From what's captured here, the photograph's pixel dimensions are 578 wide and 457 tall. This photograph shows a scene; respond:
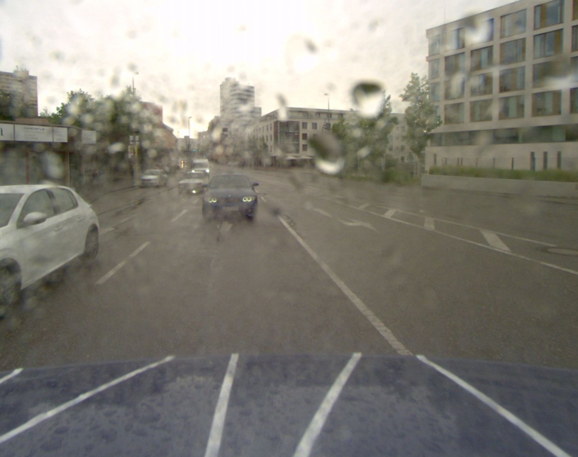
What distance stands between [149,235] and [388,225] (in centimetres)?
648

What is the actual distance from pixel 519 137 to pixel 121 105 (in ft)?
159

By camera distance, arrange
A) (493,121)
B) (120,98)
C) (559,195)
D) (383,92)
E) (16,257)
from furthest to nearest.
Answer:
(493,121), (120,98), (383,92), (559,195), (16,257)

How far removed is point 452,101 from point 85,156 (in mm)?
46229

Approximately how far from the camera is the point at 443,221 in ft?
36.4

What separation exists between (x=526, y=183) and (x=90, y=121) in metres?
38.5

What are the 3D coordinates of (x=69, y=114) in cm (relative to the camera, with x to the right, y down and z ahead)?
(-2552, -1297, 3737)

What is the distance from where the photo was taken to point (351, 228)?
9.99m

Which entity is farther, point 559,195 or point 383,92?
point 383,92

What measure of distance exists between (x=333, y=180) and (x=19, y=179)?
24.9m

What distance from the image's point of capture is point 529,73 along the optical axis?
43.7 m

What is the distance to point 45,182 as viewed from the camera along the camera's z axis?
19881 mm

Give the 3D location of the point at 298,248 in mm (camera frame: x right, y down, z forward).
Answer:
(136, 392, 7691)

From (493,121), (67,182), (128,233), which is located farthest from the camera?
(493,121)

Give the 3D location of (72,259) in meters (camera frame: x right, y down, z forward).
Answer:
(-3.46, 0.51, 5.46)

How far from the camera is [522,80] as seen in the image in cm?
4480

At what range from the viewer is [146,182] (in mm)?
27816

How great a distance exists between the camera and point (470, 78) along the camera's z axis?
48.2 meters

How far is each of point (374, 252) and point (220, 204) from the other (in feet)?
16.0

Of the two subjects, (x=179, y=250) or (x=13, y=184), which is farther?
(x=13, y=184)

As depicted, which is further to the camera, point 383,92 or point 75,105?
point 75,105

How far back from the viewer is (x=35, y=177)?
1857 centimetres

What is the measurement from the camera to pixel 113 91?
47816 mm
